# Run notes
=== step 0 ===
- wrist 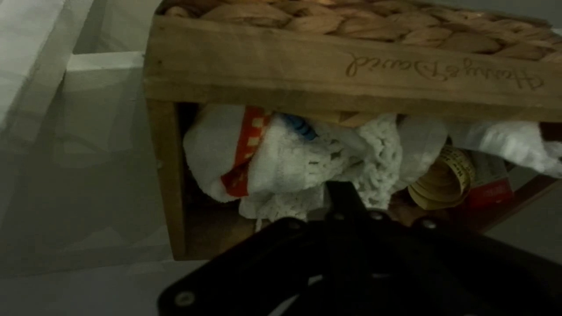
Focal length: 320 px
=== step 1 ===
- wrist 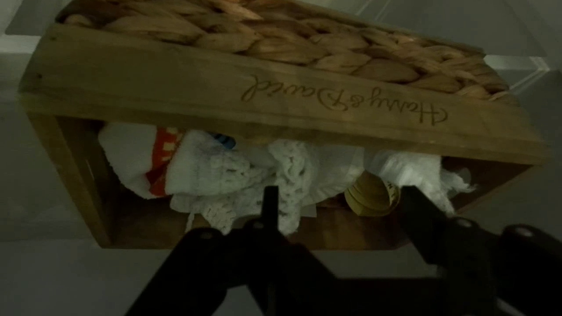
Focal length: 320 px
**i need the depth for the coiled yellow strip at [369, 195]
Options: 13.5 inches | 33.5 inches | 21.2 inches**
13.5 inches

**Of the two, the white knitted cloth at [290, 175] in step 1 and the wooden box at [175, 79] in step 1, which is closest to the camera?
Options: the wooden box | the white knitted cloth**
the wooden box

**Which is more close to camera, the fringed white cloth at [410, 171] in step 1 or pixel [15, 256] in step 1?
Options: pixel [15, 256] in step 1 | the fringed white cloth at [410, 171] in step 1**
the fringed white cloth at [410, 171] in step 1

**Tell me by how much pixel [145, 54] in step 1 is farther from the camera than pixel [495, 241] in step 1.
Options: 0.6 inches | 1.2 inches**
1.2 inches

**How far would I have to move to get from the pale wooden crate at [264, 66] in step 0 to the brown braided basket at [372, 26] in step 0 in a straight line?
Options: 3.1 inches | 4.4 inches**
3.1 inches

